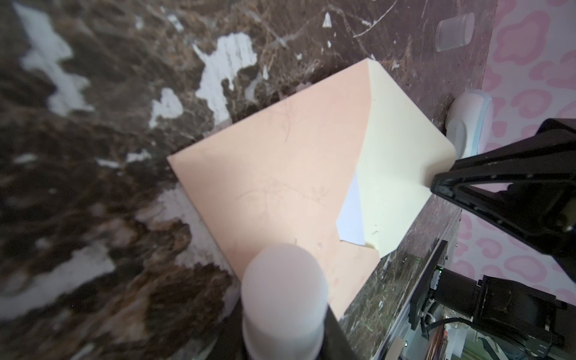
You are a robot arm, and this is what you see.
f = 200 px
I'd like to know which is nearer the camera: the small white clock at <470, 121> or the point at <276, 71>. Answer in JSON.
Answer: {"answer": "point at <276, 71>"}
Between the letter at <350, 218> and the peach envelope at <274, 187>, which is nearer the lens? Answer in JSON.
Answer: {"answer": "peach envelope"}
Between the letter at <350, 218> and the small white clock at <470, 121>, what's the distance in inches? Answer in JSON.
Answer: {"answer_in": 9.9}
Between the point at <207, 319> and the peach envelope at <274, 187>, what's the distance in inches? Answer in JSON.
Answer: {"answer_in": 2.3}
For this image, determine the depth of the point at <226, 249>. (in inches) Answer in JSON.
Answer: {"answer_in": 3.3}
